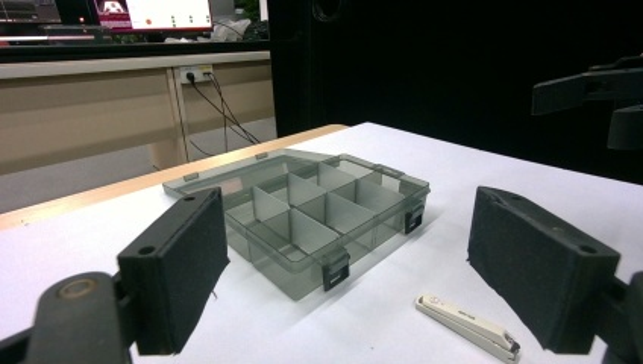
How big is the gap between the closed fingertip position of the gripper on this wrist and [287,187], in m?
0.278

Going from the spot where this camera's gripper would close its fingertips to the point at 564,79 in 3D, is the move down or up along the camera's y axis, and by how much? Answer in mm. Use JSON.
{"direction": "up", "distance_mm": 89}

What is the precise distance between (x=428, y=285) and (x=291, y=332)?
120 millimetres

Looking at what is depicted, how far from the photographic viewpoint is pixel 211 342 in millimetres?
226

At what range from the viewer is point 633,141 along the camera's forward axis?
18.7cm

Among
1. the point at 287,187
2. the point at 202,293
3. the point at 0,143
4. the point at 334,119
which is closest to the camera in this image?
the point at 202,293

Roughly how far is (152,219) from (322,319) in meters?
0.233

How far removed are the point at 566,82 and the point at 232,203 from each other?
1.033ft

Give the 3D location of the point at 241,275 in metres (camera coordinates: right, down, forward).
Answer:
(-0.070, 0.082, 0.288)

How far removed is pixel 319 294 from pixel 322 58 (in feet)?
3.013

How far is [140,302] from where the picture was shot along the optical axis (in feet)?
0.208

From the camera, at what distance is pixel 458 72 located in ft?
2.555

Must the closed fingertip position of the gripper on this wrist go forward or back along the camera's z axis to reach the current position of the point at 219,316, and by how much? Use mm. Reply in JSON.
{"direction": "forward", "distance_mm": 133}

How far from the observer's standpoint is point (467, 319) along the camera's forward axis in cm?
23.6

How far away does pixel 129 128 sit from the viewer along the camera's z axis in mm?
868

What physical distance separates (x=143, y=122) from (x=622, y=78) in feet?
3.173

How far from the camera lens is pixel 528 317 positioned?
71 mm

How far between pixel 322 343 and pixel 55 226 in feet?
1.059

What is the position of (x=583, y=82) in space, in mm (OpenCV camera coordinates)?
(203, -78, 254)

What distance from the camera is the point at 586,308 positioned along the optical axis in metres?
0.060

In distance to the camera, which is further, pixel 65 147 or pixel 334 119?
pixel 334 119

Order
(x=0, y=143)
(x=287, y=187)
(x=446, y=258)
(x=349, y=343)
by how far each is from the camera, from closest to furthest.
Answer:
(x=349, y=343) < (x=446, y=258) < (x=287, y=187) < (x=0, y=143)

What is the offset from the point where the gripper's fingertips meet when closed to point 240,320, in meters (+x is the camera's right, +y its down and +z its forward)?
(-0.070, 0.095, 0.130)

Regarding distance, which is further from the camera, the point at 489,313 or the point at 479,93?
the point at 479,93

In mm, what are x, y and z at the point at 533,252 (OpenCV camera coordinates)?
(43, 14, 67)

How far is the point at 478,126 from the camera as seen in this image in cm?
77.4

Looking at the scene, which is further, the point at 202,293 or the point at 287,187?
the point at 287,187
